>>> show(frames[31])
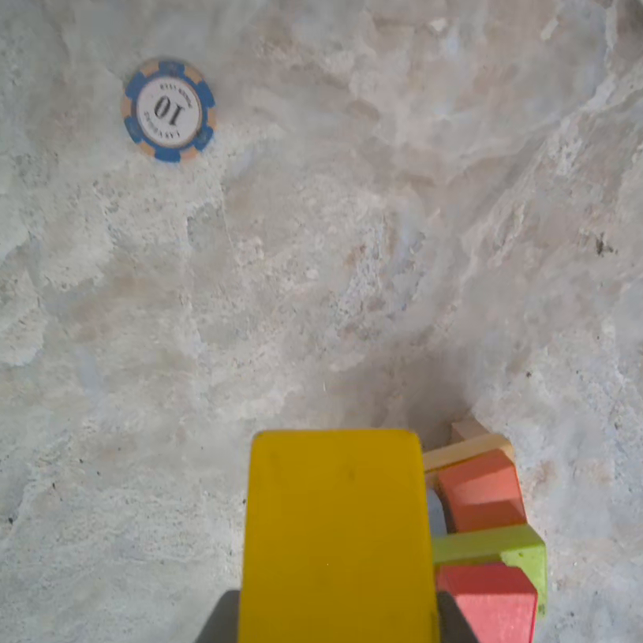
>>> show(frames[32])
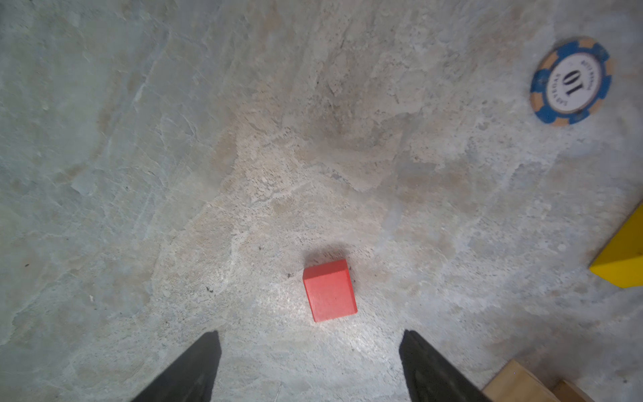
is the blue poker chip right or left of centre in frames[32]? right
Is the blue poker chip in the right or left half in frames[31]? left
